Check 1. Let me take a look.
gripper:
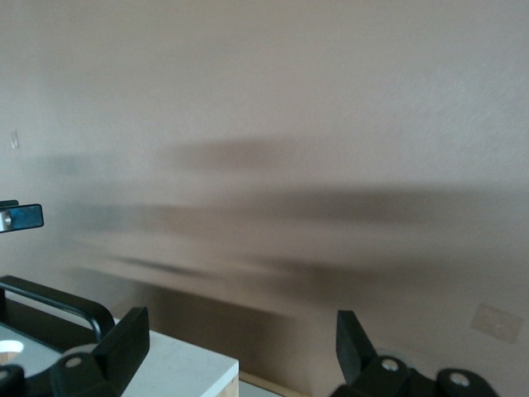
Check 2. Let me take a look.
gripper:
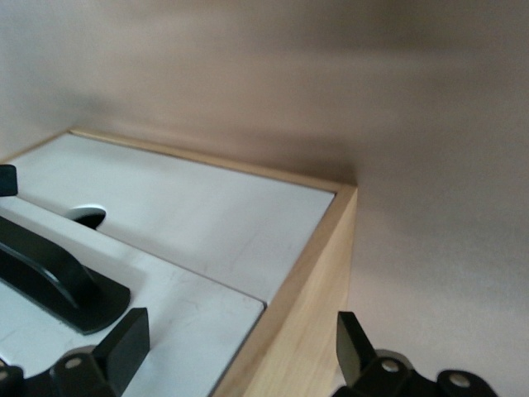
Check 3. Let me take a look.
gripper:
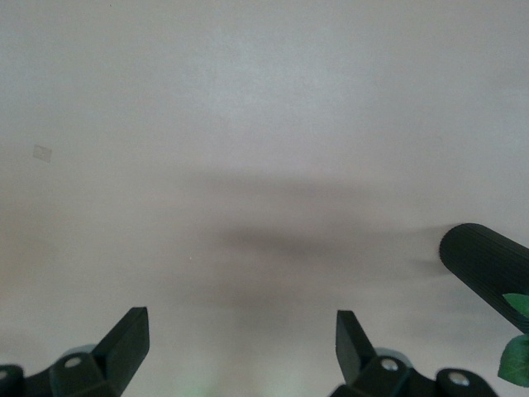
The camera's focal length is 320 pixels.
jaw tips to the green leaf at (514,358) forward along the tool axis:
13.9 centimeters
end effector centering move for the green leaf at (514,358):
26.0 centimeters to the right; 11.6 centimeters down
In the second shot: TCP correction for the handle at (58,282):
8.6 centimeters to the left; 2.3 centimeters up
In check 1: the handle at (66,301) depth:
23.9 centimeters
